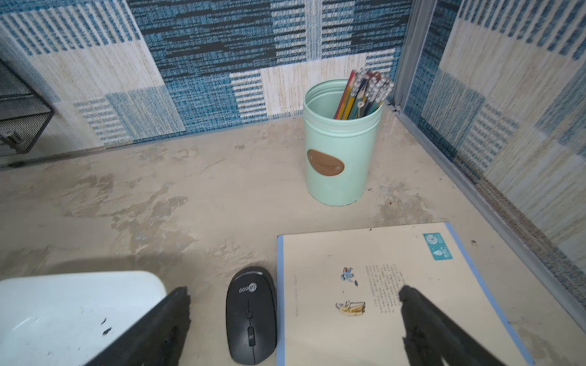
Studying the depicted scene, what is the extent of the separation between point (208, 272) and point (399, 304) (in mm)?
258

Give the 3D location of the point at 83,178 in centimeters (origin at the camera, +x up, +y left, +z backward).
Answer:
(1.0, 44.7, -46.9)

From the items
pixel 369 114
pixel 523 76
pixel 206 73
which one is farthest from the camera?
pixel 206 73

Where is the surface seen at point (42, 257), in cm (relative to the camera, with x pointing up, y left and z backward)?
(-11.0, 40.0, -35.4)

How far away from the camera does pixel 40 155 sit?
535 millimetres

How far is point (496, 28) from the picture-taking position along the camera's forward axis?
0.333 metres

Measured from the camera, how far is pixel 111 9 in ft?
1.268

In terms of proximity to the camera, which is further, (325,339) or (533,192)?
(533,192)

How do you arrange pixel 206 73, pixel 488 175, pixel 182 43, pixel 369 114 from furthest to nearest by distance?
pixel 206 73 > pixel 182 43 > pixel 488 175 > pixel 369 114

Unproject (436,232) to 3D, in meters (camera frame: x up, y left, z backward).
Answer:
(-0.069, -0.214, -0.327)

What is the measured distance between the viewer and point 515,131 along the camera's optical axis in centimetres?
33.8

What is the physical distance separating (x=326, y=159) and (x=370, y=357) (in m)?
0.221

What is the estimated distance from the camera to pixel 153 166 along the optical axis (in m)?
0.473

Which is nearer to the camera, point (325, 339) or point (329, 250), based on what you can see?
point (325, 339)

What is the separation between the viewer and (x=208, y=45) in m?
0.451

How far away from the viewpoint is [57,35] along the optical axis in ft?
1.302

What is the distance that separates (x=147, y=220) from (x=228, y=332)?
24.5 cm

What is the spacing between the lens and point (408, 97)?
0.568 meters

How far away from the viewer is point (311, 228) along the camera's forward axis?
351 millimetres

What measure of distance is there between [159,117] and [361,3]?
1.692ft

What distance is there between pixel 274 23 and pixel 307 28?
0.071m

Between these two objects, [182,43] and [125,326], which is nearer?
[125,326]

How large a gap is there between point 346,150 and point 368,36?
356mm
